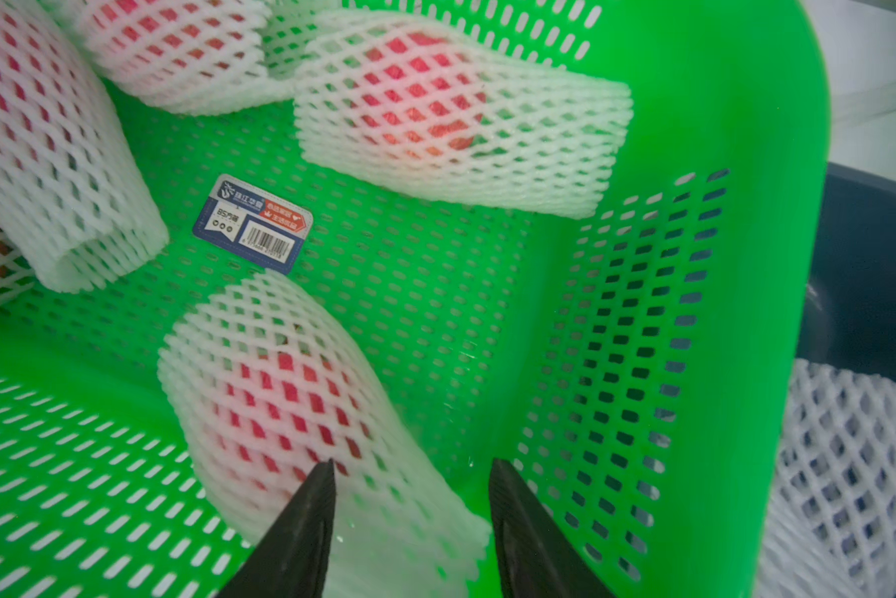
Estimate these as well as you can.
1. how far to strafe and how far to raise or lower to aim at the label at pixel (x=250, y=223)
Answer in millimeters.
left by 85mm, up by 39mm
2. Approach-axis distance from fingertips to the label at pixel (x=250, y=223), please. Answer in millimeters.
108mm
